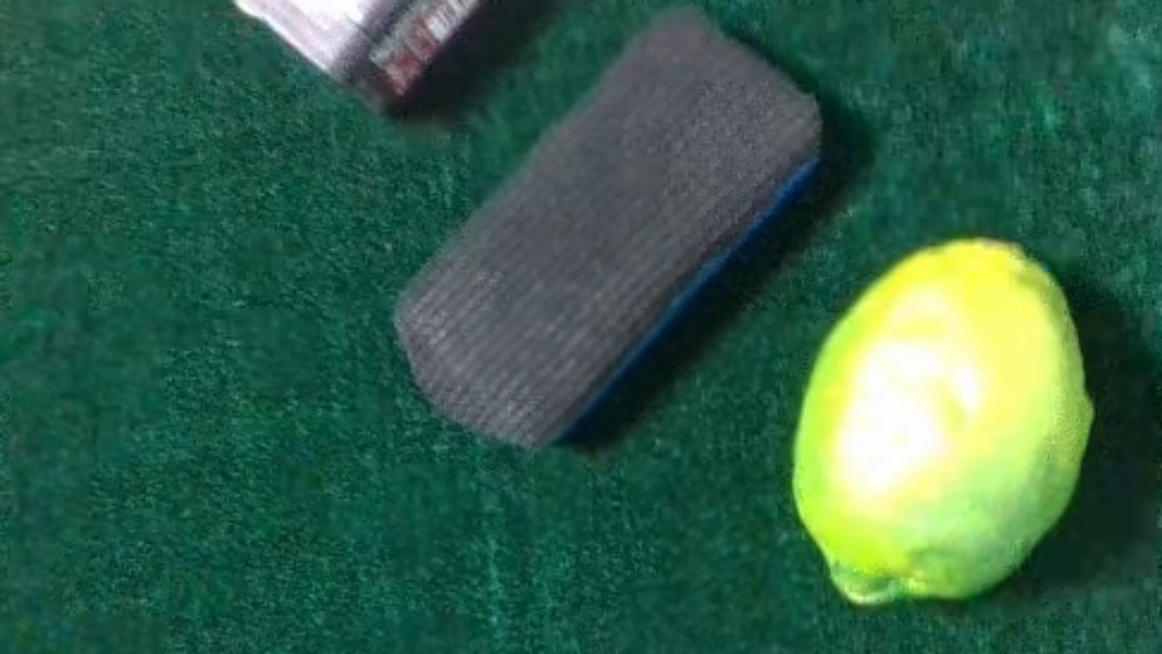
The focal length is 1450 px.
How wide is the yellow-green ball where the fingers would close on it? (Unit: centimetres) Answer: 6.4 centimetres
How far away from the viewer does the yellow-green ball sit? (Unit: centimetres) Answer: 31.2 centimetres
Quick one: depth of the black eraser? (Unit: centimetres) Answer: 36.0 centimetres
